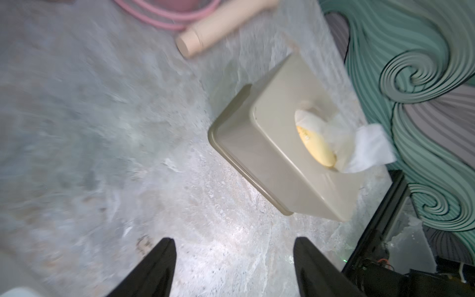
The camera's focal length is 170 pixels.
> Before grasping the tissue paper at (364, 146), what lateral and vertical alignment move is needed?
133 millimetres right; 15 millimetres up.
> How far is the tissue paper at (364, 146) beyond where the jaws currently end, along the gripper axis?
~91 millimetres.
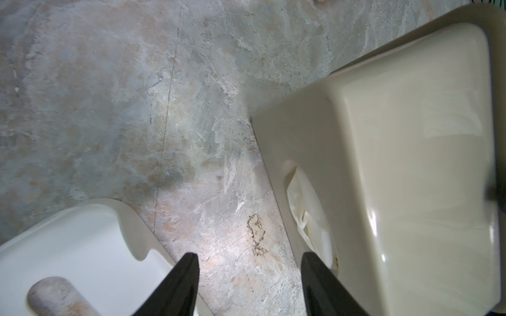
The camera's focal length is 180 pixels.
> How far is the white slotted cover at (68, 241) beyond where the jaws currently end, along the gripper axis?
~22 millimetres.
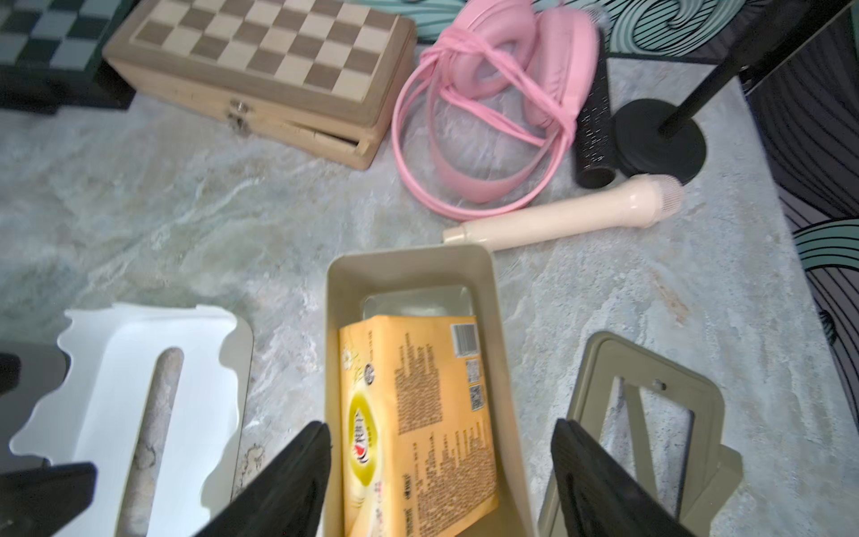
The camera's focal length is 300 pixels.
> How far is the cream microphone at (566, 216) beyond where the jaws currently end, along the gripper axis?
~220 millimetres.
